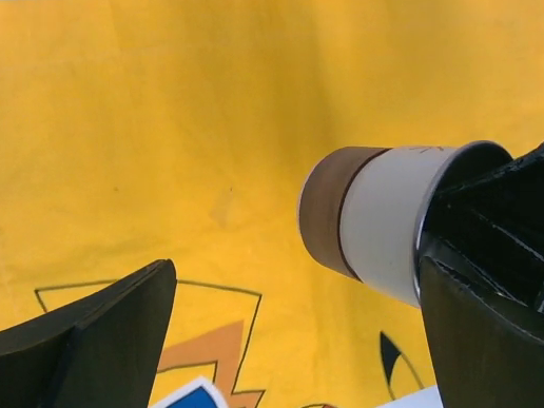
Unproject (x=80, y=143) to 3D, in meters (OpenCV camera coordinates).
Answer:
(-0.137, -0.043, 0.301)

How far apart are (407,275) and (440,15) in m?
0.29

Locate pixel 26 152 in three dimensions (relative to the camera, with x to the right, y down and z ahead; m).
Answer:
(-0.171, -0.036, 0.294)

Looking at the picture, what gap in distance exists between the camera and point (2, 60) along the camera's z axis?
28.4 centimetres

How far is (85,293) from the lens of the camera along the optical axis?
1.034ft

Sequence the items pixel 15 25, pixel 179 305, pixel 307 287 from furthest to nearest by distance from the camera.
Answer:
pixel 307 287 > pixel 179 305 > pixel 15 25

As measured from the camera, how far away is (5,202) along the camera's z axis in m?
0.29

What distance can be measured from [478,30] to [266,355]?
1.142 ft

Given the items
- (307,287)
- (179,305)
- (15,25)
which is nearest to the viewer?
(15,25)

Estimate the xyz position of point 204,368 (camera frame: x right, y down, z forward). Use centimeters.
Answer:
(-5.7, 13.9, 34.5)

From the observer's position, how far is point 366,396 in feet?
1.28

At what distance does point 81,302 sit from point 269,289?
0.835 ft

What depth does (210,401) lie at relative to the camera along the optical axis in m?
0.35

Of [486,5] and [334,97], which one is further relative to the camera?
[486,5]

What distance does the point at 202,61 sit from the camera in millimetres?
314

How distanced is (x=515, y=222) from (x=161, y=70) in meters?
0.25

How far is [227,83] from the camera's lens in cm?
32.0

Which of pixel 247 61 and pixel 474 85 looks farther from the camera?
pixel 474 85

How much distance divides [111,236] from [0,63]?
0.14 meters

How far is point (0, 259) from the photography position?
299 millimetres

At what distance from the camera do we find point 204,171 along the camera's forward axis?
1.065ft

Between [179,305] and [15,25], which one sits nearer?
[15,25]

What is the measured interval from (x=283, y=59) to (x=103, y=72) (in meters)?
0.13
